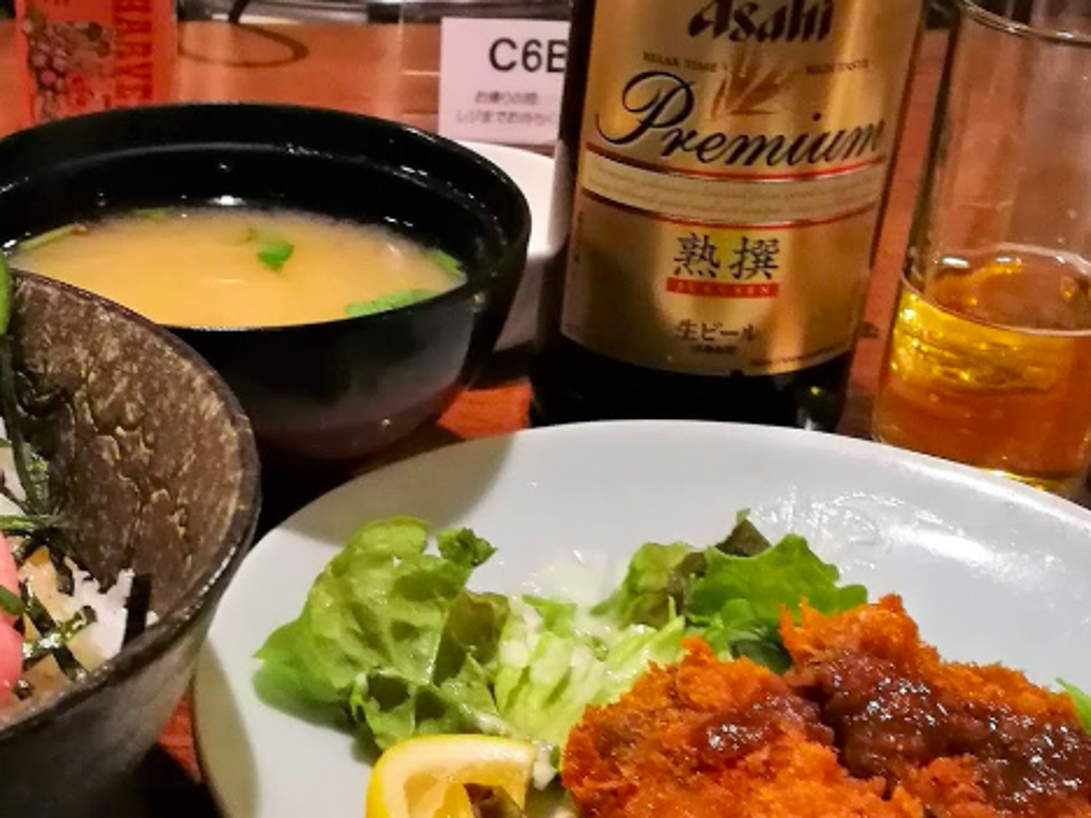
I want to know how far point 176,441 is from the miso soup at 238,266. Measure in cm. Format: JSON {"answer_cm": 13.1}
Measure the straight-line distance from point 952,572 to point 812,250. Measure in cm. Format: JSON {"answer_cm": 7.1}
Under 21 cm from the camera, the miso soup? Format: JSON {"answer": false}
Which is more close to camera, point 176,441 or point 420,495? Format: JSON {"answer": "point 176,441"}
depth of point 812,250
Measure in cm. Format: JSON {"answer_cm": 45.3}
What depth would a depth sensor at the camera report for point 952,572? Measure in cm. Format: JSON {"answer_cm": 42.8}
